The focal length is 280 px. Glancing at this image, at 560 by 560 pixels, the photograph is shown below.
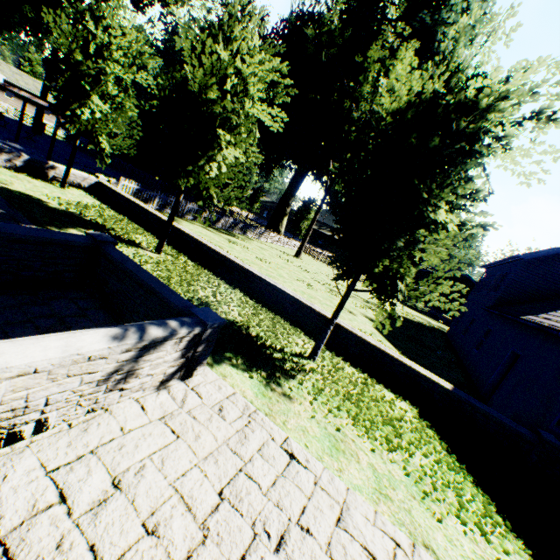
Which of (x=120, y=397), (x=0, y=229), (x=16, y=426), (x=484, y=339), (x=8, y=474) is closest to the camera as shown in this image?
(x=8, y=474)

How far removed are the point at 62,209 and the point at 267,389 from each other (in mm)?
9832

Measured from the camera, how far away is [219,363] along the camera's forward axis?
17.3 ft

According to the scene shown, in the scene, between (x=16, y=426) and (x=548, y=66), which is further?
(x=548, y=66)

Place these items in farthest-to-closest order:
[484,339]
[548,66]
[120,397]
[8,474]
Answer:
[484,339] > [548,66] > [120,397] > [8,474]

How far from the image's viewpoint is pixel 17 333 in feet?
12.5

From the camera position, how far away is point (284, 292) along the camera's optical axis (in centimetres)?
970

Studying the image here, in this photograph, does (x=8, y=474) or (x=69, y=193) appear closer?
(x=8, y=474)

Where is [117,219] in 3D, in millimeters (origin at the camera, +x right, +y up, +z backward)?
(-6766, 2535, -11672)

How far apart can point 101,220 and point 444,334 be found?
26.3 m

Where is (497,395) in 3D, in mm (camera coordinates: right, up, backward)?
(7838, -4179, -10094)

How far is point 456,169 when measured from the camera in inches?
175

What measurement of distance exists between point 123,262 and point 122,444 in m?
3.21

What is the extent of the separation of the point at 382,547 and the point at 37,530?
11.4 feet

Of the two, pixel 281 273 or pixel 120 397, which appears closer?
pixel 120 397

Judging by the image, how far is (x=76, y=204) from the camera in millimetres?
11188

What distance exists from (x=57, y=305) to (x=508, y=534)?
8.09 m

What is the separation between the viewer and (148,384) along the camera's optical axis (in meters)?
3.81

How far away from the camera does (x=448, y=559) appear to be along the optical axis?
350 centimetres

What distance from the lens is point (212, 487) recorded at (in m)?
3.03

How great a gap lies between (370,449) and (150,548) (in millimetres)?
3701

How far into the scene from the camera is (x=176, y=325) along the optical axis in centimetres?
382

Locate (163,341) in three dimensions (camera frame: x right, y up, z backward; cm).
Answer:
(-152, -80, -364)
